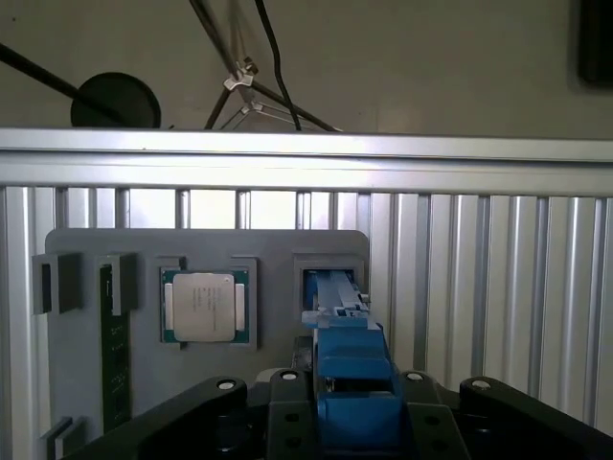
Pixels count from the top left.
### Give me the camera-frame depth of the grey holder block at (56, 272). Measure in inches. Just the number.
8.7

